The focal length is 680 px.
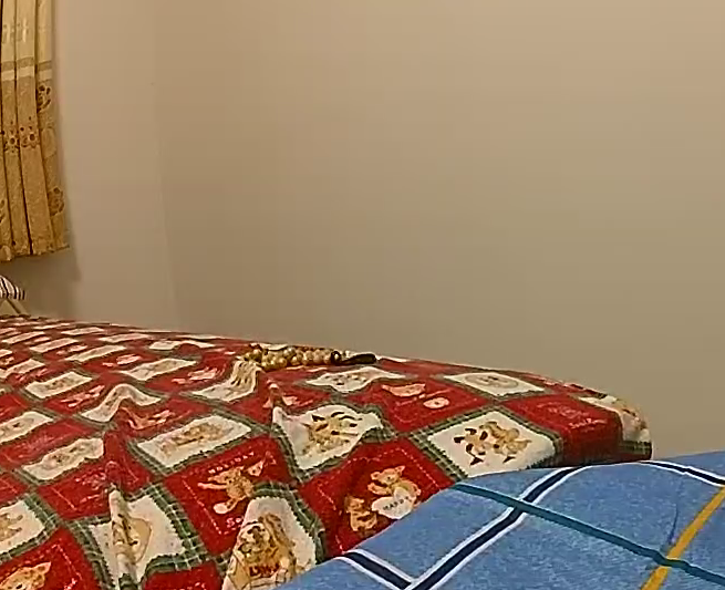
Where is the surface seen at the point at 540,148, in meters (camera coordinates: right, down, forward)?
(0.367, -0.322, 1.416)

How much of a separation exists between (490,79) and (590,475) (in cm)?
128.7

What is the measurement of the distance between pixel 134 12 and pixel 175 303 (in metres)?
1.05

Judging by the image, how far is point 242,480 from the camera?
402 millimetres

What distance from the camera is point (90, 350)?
95.2cm

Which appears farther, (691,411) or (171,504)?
(691,411)

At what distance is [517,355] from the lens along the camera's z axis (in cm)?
154.2

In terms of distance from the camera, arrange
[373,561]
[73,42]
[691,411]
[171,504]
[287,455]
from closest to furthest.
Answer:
[373,561] → [171,504] → [287,455] → [691,411] → [73,42]

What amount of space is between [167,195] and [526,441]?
2.10 metres

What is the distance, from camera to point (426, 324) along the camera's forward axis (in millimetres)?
1695

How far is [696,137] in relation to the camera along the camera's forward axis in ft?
3.90

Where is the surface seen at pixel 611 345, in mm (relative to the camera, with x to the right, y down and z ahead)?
(530, 103, 1386)

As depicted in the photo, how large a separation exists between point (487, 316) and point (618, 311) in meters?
0.32

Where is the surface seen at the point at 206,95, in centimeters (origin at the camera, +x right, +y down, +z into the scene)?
(-52.3, -64.1, 209.8)

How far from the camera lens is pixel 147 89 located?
7.408 ft

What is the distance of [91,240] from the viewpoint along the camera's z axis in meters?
2.23

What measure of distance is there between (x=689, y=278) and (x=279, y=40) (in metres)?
1.29

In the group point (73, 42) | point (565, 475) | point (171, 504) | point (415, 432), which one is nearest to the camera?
point (565, 475)

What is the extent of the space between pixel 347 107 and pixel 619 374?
96.0 centimetres

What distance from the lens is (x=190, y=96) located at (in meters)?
2.15

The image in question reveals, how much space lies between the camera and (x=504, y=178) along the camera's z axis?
58.41 inches

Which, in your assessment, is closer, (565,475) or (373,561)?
(373,561)

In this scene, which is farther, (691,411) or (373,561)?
(691,411)
